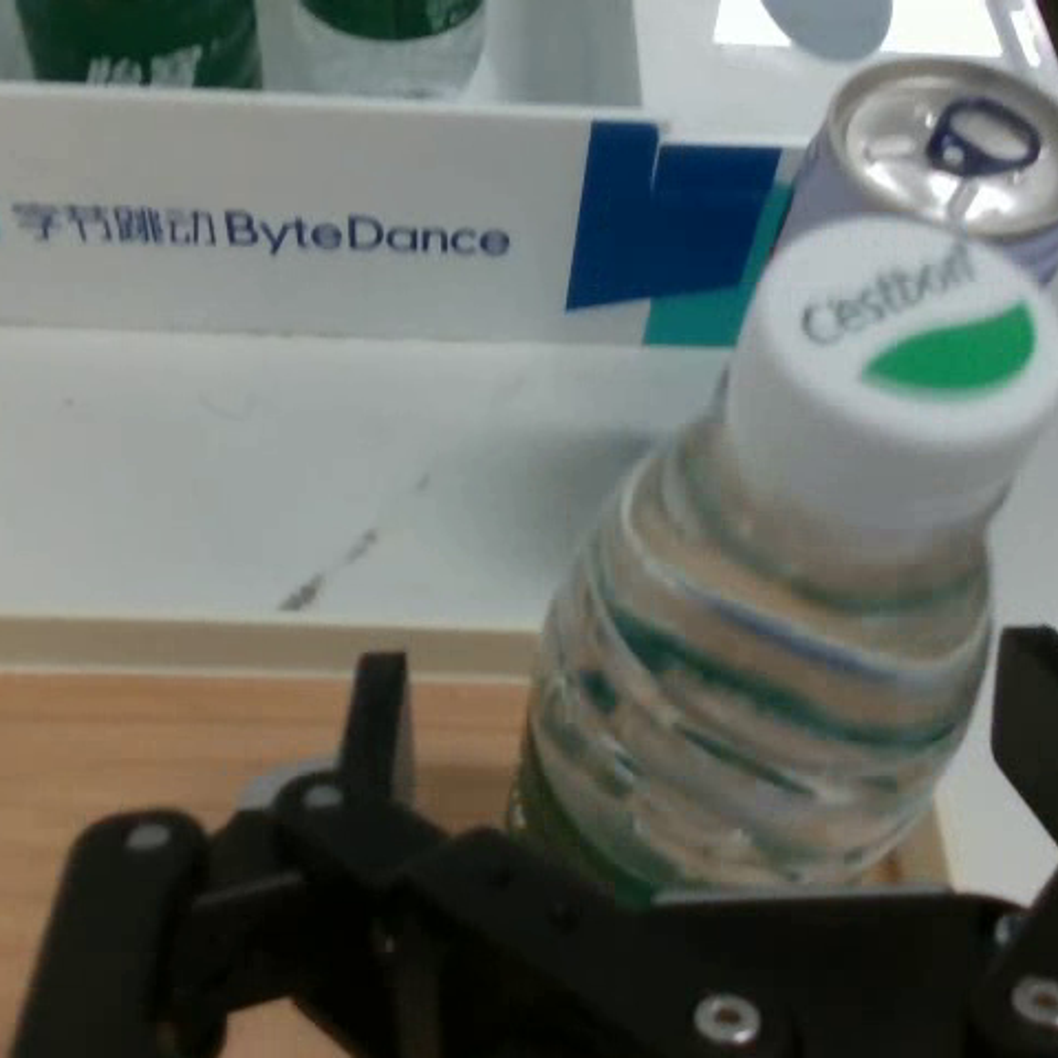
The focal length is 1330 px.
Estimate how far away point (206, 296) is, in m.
0.367
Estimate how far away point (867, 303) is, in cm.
14.9
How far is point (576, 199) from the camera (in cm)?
34.0
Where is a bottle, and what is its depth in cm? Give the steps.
Location: (402, 49)
Edge pixels: (300, 49), (481, 49)
Span in the image = 481 - 300 = 181 px
Physical span ≈ 5.7 cm
Distance from the camera = focal length × physical span / span in the image = 1330 × 5.7 / 181 = 41.9 cm
